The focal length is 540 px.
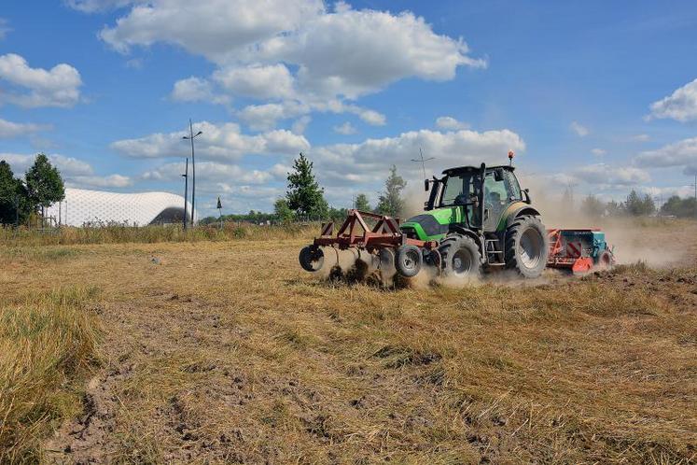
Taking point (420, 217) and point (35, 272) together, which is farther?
point (35, 272)

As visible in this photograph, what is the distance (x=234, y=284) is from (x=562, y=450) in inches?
291

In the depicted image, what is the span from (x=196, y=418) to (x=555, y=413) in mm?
2295

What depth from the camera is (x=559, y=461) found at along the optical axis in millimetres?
2961

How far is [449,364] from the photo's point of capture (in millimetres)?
4438

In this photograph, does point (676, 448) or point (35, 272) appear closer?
point (676, 448)

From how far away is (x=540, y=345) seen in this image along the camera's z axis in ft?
17.4

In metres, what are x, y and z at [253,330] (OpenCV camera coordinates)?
(-1.04, 1.07, 5.96)

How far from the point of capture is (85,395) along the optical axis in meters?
3.72

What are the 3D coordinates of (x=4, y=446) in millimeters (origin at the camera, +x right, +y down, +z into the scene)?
(-1915, 1191, 3023)

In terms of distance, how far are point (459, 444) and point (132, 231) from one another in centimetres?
2633

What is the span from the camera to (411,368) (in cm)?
454

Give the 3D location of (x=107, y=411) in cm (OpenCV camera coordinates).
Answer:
(-155, 115, 349)

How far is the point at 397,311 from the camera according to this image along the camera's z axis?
686cm

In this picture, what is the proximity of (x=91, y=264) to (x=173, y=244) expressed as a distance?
1135 cm

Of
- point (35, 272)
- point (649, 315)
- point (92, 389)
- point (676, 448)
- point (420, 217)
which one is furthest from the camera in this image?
point (35, 272)

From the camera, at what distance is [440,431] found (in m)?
3.35

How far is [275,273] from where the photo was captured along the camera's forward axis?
1170 centimetres

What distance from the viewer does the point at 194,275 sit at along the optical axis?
11508 mm

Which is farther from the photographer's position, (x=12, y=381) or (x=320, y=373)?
(x=320, y=373)

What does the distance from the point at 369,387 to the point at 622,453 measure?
1.78m

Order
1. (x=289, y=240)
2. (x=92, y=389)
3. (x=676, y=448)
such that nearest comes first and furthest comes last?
(x=676, y=448) → (x=92, y=389) → (x=289, y=240)

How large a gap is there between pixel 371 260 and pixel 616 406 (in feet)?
21.2
